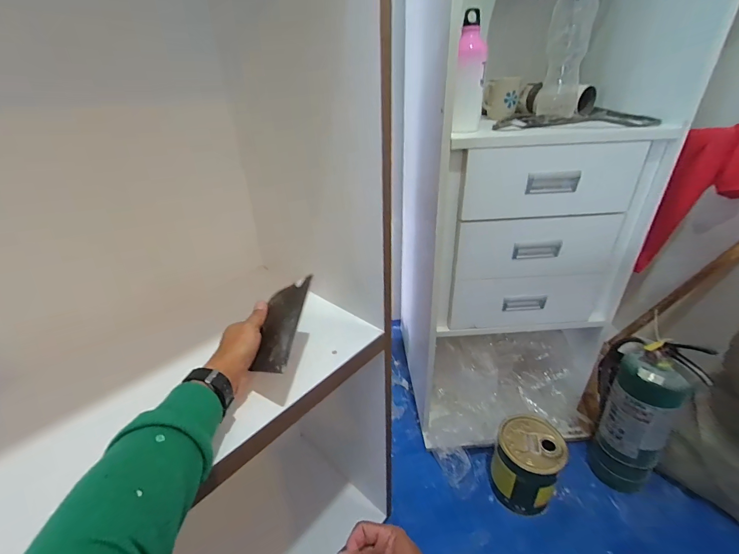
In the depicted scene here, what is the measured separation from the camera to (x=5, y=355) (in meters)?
0.521

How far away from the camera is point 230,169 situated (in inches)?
27.84

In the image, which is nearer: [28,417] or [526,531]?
[28,417]

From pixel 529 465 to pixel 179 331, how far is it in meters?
0.860

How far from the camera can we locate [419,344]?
45.49 inches

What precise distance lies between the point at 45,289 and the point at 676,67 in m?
1.224

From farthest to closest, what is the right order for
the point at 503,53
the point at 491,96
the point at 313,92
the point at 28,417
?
the point at 503,53 → the point at 491,96 → the point at 28,417 → the point at 313,92

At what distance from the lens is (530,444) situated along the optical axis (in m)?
0.869

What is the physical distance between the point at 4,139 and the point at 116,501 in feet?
1.930

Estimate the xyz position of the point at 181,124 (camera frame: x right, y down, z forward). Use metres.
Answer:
(-0.361, -0.292, 0.659)

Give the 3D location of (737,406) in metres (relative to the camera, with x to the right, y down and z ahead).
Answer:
(0.854, 0.301, 0.796)

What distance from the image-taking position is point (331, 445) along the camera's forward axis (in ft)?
3.292

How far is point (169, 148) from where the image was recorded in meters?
0.663

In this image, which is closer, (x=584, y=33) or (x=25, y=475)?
(x=25, y=475)

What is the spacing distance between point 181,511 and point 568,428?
1.139m

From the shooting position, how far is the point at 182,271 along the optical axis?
0.714 metres

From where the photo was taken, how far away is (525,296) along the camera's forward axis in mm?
853

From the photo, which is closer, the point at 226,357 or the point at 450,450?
the point at 226,357

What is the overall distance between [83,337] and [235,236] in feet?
1.056

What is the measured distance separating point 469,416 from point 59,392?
100.4 centimetres

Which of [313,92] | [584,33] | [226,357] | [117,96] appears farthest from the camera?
[584,33]

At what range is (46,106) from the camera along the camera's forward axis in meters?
0.552

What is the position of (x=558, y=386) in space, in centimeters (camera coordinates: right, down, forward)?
(57.5, 33.4, 104.5)
